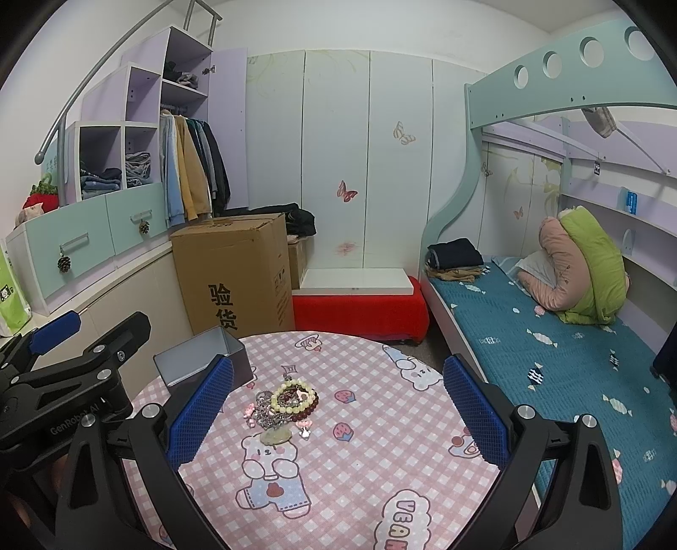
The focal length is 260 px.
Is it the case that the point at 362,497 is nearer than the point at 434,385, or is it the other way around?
the point at 362,497

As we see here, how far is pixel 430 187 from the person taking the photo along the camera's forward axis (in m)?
1.494

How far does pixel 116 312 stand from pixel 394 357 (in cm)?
87.7

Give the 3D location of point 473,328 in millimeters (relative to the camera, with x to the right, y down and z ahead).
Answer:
(565, 191, 997)

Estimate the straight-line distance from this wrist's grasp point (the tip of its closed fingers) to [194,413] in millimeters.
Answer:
79

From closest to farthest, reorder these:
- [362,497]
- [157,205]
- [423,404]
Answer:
1. [362,497]
2. [423,404]
3. [157,205]

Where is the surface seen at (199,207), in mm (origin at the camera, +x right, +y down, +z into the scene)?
(-687, -371, 1110)

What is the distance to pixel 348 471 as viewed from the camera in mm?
255

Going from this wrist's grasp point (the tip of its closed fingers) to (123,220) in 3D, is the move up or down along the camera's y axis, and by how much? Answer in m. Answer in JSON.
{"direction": "up", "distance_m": 0.281}

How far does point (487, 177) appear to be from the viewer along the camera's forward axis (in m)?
1.428

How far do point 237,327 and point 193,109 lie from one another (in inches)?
54.97

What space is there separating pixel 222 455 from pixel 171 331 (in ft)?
2.999

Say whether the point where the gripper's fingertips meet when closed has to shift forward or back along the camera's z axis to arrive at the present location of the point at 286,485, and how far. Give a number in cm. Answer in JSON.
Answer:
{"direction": "forward", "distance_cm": 10.5}

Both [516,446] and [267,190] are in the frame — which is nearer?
[516,446]

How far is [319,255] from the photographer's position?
1704 millimetres

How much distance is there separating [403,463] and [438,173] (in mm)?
1594

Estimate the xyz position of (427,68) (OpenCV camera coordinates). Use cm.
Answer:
(54.7, -134.4, 116.0)

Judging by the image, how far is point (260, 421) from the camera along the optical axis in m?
0.323

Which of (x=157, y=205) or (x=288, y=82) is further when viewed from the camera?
(x=288, y=82)

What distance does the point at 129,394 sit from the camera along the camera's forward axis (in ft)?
2.130

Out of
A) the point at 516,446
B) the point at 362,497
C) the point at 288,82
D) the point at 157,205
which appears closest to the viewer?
the point at 516,446

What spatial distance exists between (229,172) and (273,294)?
906mm

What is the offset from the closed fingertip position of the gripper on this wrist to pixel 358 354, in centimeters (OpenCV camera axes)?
(3.3, 9.4, 33.7)

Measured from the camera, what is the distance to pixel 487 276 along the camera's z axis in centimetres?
146.3

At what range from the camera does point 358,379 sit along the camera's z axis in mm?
406

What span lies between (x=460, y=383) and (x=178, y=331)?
1225mm

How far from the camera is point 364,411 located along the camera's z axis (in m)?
0.345
